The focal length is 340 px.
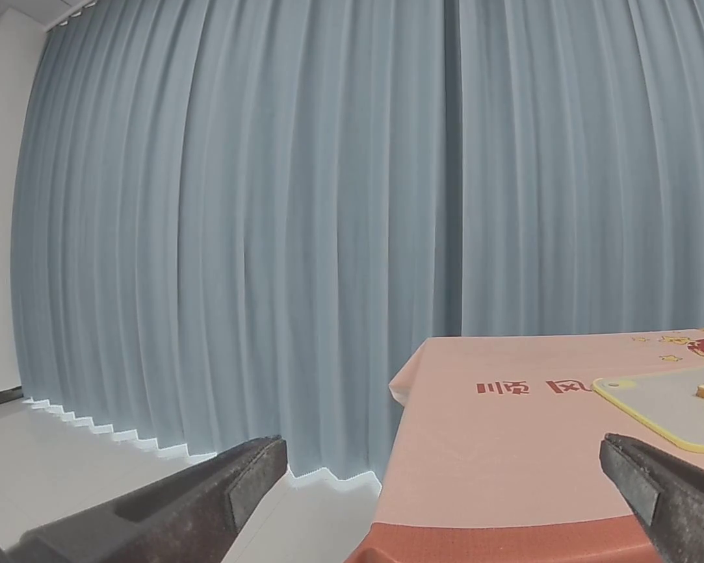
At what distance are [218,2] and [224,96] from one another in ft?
1.986

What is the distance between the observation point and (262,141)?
1344 mm

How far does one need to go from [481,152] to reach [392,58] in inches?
20.44

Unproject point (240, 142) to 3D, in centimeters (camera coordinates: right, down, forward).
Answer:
(-48.0, -57.0, 136.3)

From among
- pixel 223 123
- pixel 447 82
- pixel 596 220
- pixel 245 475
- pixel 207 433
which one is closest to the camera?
pixel 245 475

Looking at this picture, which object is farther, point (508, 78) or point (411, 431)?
point (508, 78)

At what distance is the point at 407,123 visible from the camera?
1.161 meters

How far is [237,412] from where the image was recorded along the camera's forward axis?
144.5 cm

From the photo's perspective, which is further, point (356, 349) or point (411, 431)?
point (356, 349)

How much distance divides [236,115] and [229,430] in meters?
1.365

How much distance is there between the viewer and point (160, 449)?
158.1 centimetres

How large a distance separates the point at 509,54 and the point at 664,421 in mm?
1339

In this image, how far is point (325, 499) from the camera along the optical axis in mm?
1241

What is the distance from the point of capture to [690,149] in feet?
2.803

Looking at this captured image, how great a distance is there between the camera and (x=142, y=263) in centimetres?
153.1

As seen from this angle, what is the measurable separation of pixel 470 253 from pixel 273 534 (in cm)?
121.4

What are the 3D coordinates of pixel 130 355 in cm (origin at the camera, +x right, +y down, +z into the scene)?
(-112.3, 36.2, 159.2)

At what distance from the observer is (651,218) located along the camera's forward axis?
0.926 metres

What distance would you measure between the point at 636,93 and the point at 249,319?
5.975 feet

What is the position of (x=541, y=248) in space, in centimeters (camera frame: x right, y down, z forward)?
(66.0, -11.8, 105.9)

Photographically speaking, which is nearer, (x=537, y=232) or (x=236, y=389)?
(x=537, y=232)

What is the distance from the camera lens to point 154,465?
1.448 m

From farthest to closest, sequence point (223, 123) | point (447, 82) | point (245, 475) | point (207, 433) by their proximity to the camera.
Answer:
point (207, 433) > point (223, 123) > point (447, 82) > point (245, 475)
